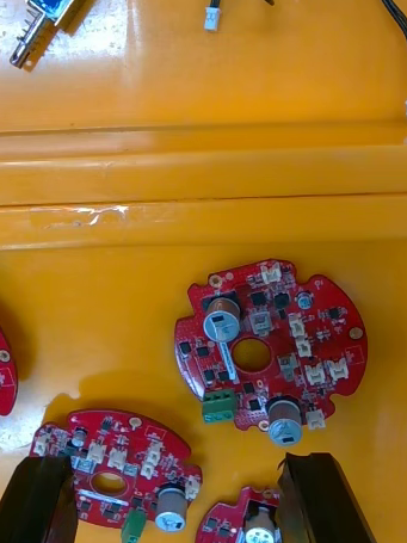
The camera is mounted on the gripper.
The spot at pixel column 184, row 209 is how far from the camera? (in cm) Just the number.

15.0

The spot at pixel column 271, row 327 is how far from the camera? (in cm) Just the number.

22.4

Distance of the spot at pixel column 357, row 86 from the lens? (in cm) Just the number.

19.8

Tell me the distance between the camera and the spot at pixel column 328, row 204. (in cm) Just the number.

15.1

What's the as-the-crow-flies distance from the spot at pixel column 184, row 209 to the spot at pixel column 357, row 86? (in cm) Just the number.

10.5

